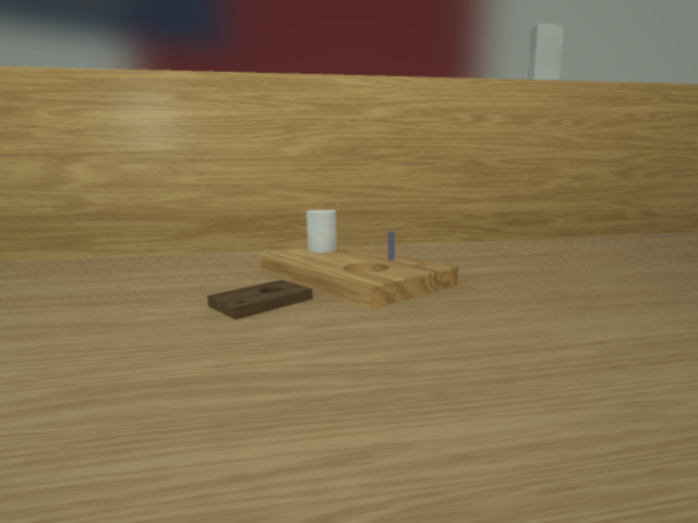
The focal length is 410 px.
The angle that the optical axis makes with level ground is 12 deg.
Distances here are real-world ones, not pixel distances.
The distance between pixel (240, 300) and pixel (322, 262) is 11.6 cm.
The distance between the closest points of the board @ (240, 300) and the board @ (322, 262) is 1.9 cm.
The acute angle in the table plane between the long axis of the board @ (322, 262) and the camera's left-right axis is 52 deg.
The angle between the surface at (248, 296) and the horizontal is 1 deg.
